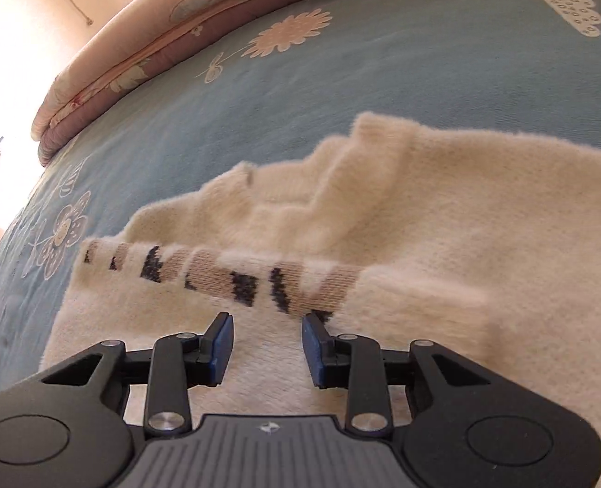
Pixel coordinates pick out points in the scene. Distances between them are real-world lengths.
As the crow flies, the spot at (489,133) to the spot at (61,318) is 362 mm.
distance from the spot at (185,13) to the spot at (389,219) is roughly 647 mm
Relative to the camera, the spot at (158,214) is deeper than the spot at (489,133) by 110 mm.
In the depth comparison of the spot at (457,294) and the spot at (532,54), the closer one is the spot at (457,294).
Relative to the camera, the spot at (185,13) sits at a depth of 549 mm.
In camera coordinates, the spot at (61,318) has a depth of 259 mm.
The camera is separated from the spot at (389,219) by 173 mm.
